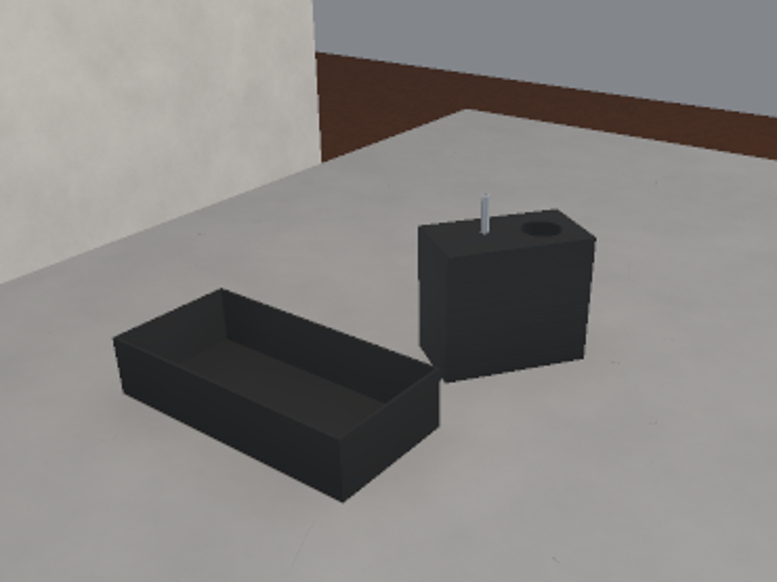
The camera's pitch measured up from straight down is 65°.
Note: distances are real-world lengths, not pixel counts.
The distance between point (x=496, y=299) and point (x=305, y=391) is 11.5 cm.
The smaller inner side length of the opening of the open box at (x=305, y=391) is 7.2 cm.
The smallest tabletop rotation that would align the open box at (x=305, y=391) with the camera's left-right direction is 38°.
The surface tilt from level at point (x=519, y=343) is 90°.
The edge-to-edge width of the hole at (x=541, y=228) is 2.3 cm.
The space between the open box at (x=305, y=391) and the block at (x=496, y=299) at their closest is 3.6 cm.
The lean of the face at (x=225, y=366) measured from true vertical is 90°.
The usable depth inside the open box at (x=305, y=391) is 3.3 cm.
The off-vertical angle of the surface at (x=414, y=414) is 0°.
